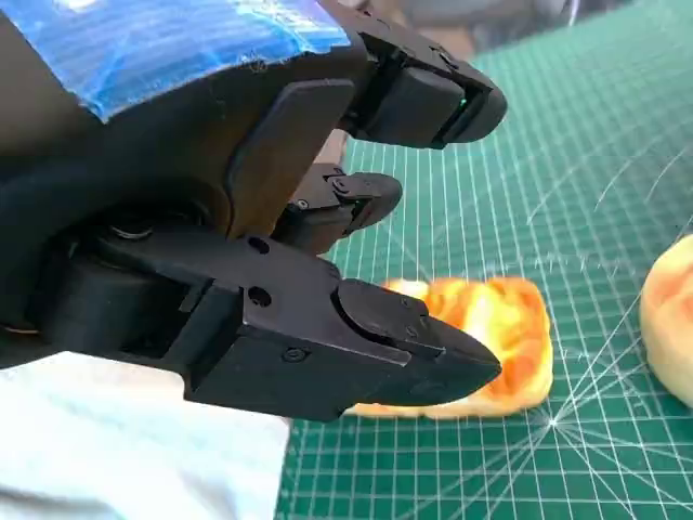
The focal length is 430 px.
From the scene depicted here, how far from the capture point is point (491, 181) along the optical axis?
0.284 metres

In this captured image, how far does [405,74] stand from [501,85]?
0.301 m

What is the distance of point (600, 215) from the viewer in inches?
9.11

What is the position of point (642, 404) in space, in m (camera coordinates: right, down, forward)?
(0.118, 0.056, 0.167)

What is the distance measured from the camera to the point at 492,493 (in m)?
0.169

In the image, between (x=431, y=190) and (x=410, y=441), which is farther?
(x=431, y=190)

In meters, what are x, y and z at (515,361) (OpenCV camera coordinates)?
(0.066, 0.038, 0.163)

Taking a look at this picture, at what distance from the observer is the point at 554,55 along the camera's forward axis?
0.346 metres

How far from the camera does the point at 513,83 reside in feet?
1.135

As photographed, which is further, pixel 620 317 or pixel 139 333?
pixel 620 317

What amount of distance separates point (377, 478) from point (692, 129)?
260 mm

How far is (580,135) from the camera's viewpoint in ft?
0.909

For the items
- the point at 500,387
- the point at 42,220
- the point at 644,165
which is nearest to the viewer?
the point at 42,220

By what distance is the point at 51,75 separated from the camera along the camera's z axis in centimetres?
4.9

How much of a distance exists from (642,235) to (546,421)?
0.110 metres

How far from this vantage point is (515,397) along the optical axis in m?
0.163

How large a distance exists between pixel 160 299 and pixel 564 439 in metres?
0.172
